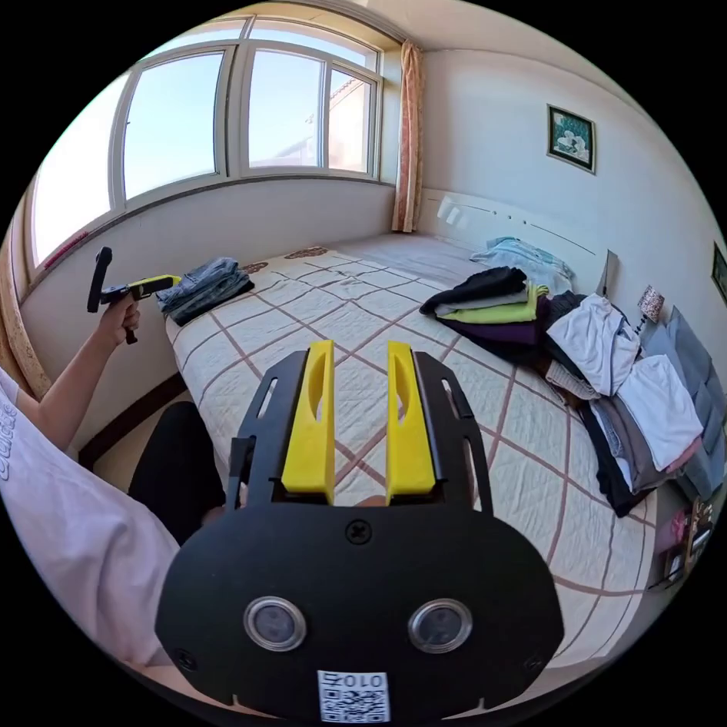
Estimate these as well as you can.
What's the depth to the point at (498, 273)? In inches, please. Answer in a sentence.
The z-distance from the camera to the point at (498, 273) is 20.7 inches.
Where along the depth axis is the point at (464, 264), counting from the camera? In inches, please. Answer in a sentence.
Looking through the camera, the point at (464, 264) is about 49.6 inches away.
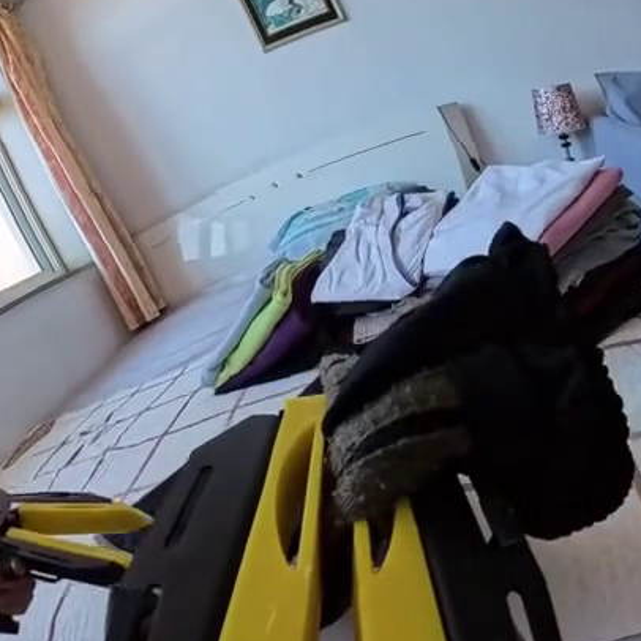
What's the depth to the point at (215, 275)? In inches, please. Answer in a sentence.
The z-distance from the camera to the point at (215, 275) is 103.6 inches.
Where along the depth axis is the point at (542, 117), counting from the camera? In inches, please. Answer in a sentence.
Looking through the camera, the point at (542, 117) is about 80.6 inches away.
